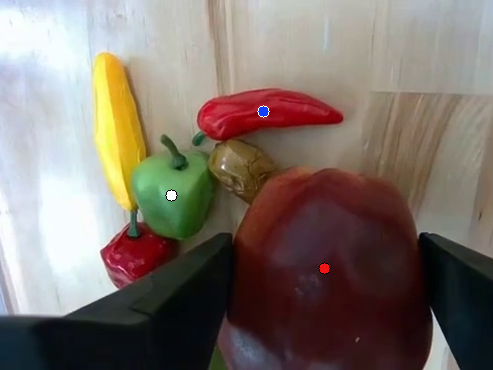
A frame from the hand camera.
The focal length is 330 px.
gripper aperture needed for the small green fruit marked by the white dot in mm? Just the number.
31
